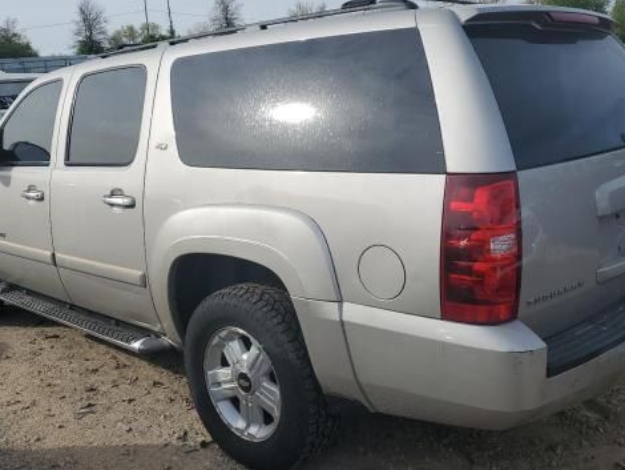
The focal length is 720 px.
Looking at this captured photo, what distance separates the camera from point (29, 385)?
171 inches

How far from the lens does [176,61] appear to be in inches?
139

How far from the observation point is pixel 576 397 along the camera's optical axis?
8.83 ft

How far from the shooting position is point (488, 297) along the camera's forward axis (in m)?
2.44

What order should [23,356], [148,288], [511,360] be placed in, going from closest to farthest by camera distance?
[511,360], [148,288], [23,356]

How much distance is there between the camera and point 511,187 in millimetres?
2431

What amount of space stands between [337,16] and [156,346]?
190 centimetres

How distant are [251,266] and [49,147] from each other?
1816 mm

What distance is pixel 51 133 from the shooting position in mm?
4307

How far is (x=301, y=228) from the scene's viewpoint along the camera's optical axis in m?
2.78

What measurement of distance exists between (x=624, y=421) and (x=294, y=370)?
1762 millimetres

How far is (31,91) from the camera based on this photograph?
4.68 m

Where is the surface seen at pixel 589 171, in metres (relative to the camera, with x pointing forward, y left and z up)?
(2.73, -1.04, 0.24)

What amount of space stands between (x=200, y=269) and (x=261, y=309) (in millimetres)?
641

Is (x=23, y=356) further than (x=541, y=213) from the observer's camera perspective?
Yes

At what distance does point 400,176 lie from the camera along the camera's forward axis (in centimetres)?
257

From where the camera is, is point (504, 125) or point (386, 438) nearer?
point (504, 125)

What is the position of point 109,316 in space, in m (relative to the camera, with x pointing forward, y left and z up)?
(4.11, 1.17, -0.47)

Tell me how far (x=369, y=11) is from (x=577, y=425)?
220 cm

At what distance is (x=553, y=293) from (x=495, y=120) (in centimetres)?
67

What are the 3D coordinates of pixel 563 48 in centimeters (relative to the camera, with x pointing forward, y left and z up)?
(298, -102, 76)

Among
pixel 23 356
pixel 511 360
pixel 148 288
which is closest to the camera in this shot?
pixel 511 360

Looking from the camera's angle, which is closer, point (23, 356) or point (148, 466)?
point (148, 466)
